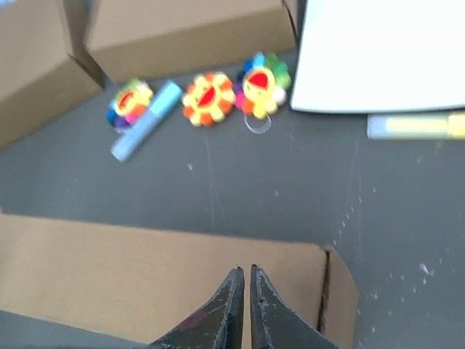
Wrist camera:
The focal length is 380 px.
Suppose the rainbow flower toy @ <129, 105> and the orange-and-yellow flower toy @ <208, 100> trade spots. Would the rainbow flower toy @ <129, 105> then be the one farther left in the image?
No
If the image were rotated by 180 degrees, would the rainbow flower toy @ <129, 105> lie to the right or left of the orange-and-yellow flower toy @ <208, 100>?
Right
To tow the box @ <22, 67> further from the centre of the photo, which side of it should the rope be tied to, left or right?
Left
